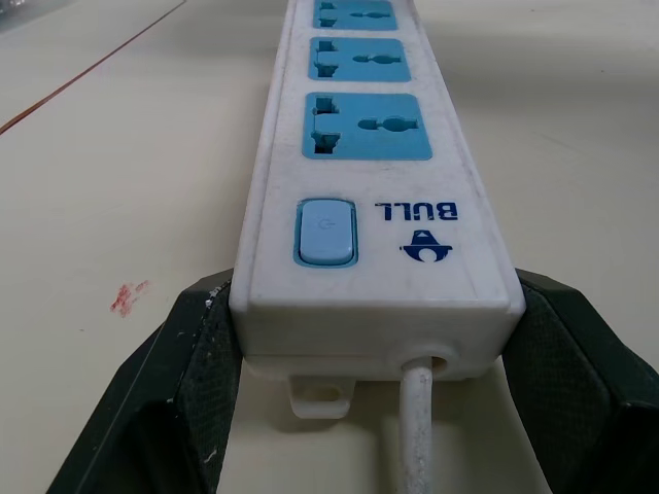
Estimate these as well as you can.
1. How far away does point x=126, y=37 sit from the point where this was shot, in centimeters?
Around 26.6 cm.
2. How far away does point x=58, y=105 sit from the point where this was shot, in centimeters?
Around 20.5 cm.
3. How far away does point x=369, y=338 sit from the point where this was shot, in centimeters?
Around 7.9 cm.
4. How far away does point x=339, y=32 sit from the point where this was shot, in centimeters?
Around 15.3 cm.
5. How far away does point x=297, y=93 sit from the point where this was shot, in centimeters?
Around 12.5 cm.
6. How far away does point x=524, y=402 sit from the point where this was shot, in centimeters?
Around 7.8 cm.
